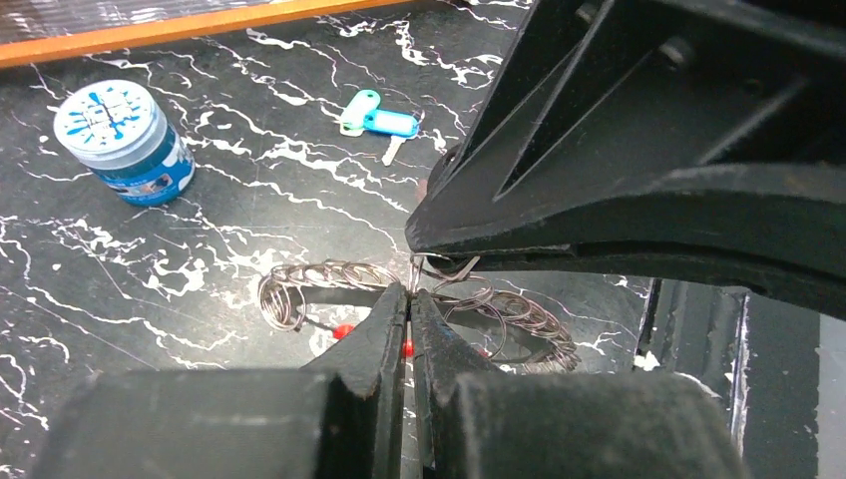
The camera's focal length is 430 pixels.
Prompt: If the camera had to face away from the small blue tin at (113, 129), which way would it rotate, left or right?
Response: right

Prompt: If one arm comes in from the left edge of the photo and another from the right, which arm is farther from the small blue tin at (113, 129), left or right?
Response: right

